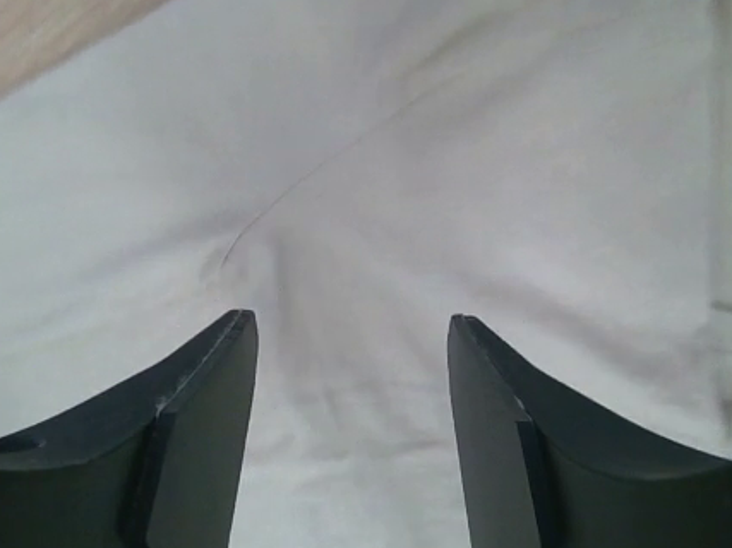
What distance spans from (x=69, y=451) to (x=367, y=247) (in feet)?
0.697

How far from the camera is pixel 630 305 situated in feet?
0.836

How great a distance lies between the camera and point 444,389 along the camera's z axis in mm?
294

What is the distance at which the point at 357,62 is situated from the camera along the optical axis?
0.248 m

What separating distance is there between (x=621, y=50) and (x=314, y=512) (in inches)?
10.26

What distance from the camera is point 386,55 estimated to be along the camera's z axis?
9.59 inches

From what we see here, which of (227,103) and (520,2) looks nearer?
(520,2)

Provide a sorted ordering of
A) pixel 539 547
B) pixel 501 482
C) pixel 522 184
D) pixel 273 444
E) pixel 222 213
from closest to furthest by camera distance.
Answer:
pixel 539 547
pixel 501 482
pixel 522 184
pixel 222 213
pixel 273 444

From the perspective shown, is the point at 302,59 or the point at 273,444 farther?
the point at 273,444

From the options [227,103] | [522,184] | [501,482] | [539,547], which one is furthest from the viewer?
[227,103]

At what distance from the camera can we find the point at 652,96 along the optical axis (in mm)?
223

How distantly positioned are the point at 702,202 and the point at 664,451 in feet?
0.605

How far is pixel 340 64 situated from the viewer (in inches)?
9.84

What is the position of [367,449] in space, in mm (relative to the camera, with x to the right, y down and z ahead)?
(1, 83, 321)

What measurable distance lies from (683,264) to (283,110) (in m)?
0.161

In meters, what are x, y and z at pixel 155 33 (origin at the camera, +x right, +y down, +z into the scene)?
(-0.086, -0.098, 0.268)

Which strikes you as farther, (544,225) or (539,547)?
(544,225)

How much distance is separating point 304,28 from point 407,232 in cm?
8.8

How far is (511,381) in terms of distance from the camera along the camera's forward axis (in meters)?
0.102

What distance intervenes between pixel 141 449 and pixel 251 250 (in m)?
0.222

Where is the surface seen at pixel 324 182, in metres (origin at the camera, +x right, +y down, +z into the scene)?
(-0.017, -0.037, 0.271)

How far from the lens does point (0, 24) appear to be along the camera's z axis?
288 mm

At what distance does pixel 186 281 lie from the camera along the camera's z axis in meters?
0.313
